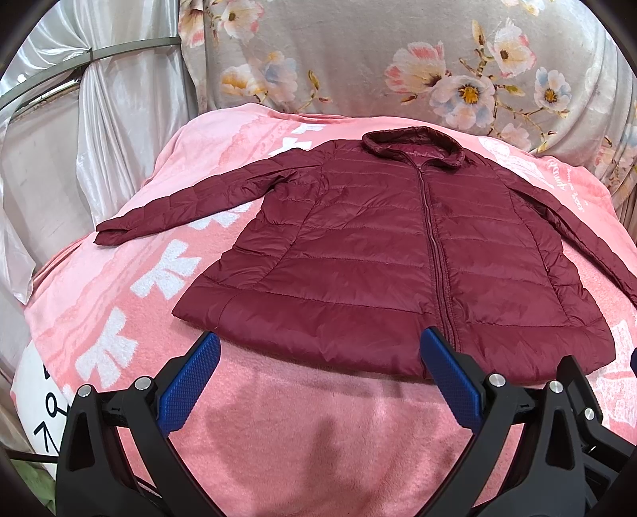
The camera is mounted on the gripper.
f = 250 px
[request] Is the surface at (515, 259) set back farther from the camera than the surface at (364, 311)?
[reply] yes
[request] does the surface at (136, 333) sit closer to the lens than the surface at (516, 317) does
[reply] no
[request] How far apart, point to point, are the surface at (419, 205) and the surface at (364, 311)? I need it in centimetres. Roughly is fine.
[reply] The real-world distance between the surface at (419, 205) and the surface at (364, 311) is approximately 22 cm.
